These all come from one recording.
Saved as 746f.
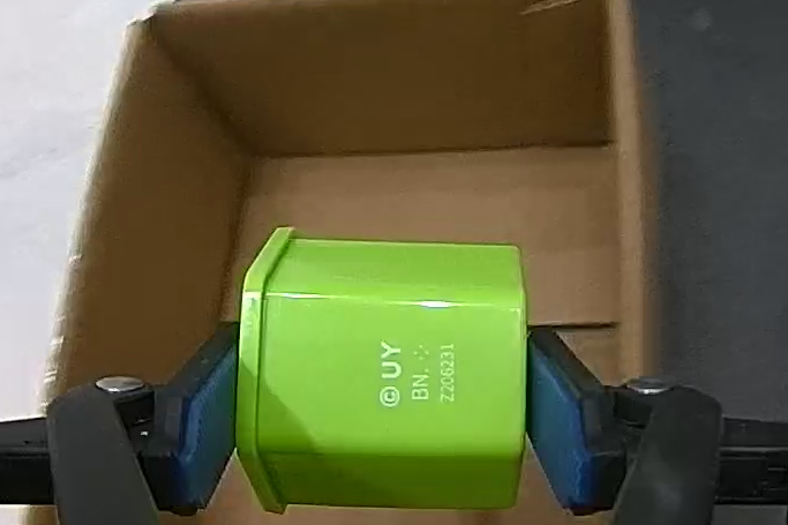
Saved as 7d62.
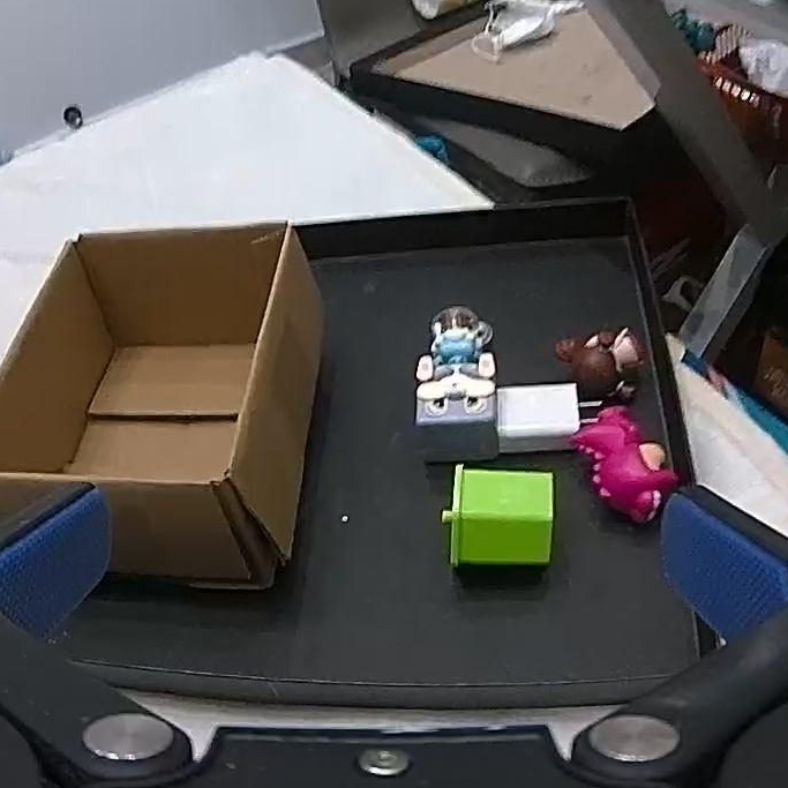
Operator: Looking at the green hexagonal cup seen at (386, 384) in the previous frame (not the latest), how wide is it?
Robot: 4.4 cm
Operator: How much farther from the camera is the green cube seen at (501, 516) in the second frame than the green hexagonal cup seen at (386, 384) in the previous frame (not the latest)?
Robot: 27.0 cm
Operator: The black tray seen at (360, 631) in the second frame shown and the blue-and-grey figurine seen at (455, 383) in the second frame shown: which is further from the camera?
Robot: The blue-and-grey figurine
